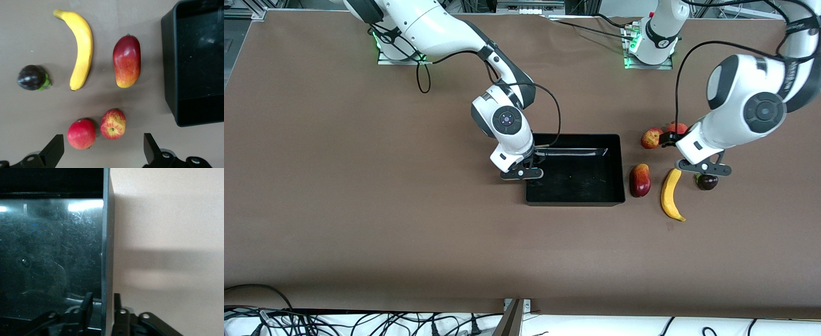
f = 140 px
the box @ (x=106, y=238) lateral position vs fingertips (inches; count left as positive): -0.2
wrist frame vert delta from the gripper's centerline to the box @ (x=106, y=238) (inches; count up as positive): 3.0
